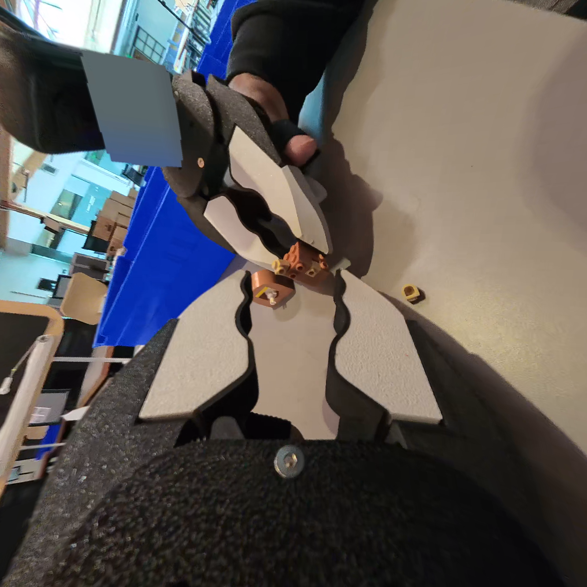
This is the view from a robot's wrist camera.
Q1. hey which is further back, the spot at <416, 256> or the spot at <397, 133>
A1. I'd go with the spot at <397, 133>.

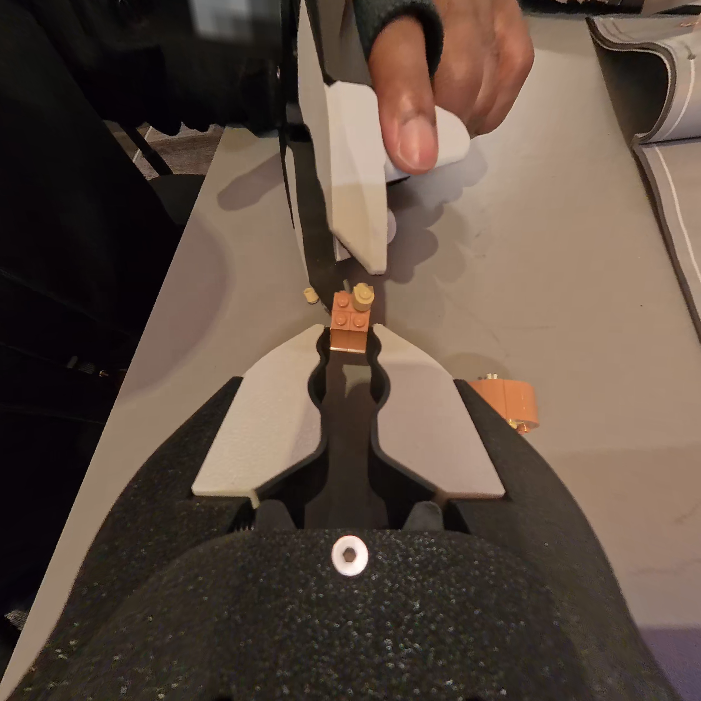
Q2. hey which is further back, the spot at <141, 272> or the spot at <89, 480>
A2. I'd go with the spot at <141, 272>.

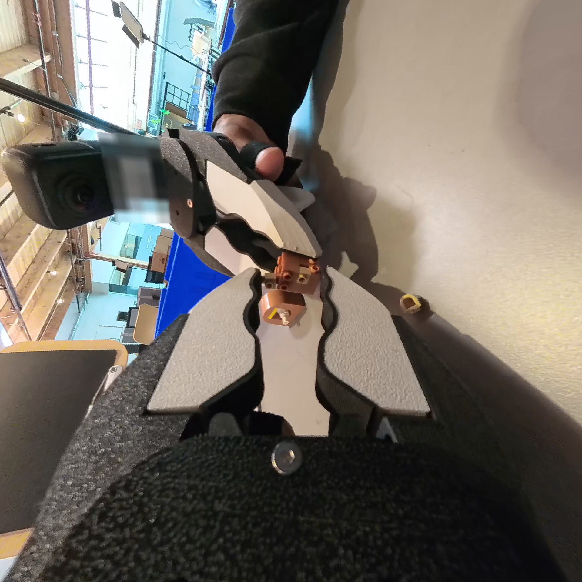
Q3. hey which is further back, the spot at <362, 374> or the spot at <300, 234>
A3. I'd go with the spot at <300, 234>.

